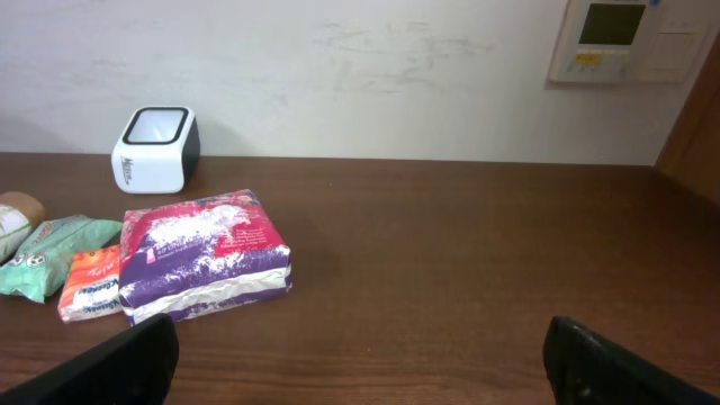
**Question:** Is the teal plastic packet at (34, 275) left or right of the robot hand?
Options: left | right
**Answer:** left

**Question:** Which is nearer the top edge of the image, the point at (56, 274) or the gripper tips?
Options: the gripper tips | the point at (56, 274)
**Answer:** the point at (56, 274)

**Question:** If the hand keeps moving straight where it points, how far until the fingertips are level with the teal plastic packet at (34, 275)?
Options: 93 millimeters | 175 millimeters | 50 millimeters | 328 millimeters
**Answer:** 175 millimeters

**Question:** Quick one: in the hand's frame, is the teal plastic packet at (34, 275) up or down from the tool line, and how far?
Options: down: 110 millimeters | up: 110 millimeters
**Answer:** down: 110 millimeters

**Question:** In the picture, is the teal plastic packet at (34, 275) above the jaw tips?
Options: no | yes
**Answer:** yes

